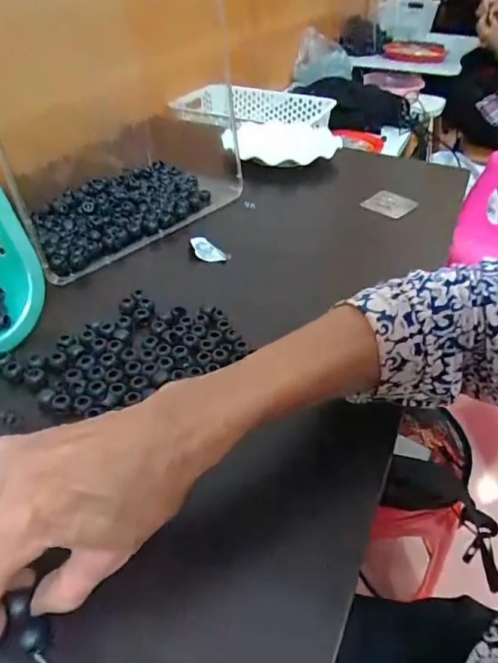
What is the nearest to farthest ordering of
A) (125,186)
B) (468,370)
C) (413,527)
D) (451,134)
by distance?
(468,370), (125,186), (413,527), (451,134)

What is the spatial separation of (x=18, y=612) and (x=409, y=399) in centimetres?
26.6

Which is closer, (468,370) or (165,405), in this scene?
(165,405)

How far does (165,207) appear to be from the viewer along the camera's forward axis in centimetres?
57.3

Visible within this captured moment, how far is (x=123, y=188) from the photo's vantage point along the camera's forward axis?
1.980 ft

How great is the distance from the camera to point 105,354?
1.273 ft

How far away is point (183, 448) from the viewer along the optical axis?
229 mm

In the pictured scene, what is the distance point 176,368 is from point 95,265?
183 millimetres

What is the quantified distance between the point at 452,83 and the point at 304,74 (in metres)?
0.554

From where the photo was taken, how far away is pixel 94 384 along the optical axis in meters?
0.362

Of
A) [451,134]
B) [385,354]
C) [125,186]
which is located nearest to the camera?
[385,354]

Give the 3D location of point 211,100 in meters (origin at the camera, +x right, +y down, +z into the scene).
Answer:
(-0.085, -0.528, 1.073)

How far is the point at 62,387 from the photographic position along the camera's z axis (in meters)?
0.360

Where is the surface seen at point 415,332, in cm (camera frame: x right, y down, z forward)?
(10.3, 0.1, 29.0)

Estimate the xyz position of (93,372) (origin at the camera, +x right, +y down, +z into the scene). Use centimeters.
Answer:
(-12.3, 3.3, 37.1)

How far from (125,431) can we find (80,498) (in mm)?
37

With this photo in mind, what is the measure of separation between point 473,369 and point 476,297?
0.072 m

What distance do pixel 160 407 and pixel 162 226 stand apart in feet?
1.151

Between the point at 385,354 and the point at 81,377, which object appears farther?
the point at 81,377

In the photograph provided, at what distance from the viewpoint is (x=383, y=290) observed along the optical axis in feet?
0.997

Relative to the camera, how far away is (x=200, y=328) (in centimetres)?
41.5

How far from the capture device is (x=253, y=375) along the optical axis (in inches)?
10.61

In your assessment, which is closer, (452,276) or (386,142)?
(452,276)
